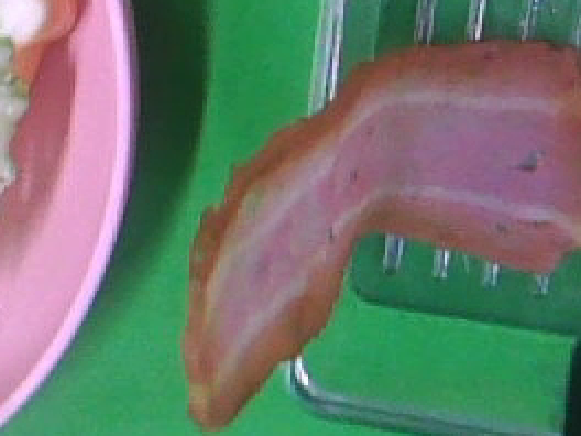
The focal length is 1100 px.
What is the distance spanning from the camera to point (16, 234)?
9.85 inches

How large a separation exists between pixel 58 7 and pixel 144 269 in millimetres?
67

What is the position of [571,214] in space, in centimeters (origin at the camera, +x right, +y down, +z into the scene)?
(6.0, -0.1, 23.8)

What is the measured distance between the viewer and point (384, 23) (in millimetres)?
240

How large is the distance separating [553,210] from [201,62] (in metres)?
0.08

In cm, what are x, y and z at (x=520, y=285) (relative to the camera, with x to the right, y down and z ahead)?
(5.1, 1.5, 24.9)

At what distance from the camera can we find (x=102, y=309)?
26.6 centimetres

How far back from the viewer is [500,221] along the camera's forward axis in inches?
9.44

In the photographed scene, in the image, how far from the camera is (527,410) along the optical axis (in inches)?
10.11

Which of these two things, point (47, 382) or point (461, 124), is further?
point (47, 382)

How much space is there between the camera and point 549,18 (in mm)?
236

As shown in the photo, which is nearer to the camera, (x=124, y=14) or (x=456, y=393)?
(x=124, y=14)

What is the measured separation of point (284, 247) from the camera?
0.19 meters

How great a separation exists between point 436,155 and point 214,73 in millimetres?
55

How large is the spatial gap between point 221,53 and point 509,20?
6.4 centimetres

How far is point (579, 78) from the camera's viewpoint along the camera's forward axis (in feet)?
0.77

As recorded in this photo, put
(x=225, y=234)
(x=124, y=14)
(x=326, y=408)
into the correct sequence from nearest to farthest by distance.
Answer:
(x=225, y=234)
(x=124, y=14)
(x=326, y=408)

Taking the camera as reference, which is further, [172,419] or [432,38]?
[172,419]

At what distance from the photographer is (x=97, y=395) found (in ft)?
0.89

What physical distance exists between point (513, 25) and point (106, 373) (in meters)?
0.13

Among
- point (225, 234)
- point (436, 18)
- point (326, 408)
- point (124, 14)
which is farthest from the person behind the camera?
point (326, 408)

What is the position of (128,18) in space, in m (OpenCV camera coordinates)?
(-0.033, -0.040, 0.219)

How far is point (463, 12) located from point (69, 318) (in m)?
0.11
